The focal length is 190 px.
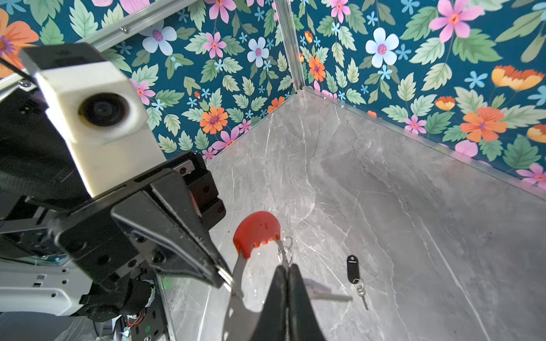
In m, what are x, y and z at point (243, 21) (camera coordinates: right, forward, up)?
(-0.134, 0.593, 0.417)

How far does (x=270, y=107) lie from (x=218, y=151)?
0.913 ft

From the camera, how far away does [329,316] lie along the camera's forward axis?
350mm

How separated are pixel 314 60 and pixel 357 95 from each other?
19.5 centimetres

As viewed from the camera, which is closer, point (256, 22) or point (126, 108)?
point (126, 108)

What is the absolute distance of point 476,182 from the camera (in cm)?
41.1

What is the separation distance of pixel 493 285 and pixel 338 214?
270 millimetres

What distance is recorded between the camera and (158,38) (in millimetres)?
493

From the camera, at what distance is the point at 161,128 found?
59.9cm

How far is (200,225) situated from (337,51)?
2.049 ft

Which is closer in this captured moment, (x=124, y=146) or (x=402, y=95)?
(x=124, y=146)

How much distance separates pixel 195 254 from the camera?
10.8 centimetres

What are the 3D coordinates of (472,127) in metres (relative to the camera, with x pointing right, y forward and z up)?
(0.412, 0.423, 0.077)

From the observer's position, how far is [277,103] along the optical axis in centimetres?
83.3

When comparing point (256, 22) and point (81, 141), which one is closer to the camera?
point (81, 141)

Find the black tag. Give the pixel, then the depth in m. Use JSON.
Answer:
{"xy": [353, 268], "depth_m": 0.381}

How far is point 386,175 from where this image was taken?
47.6 cm

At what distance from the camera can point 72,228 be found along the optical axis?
0.110 m
